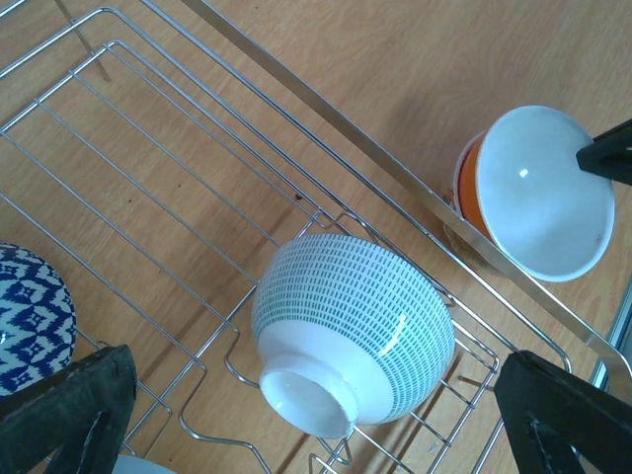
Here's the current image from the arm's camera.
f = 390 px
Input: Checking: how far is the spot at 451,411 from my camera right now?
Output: 292mm.
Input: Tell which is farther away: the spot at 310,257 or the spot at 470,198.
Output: The spot at 470,198.
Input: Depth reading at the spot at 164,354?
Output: 262mm.
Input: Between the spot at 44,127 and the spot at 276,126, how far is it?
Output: 169mm.
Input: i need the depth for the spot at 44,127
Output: 278mm.
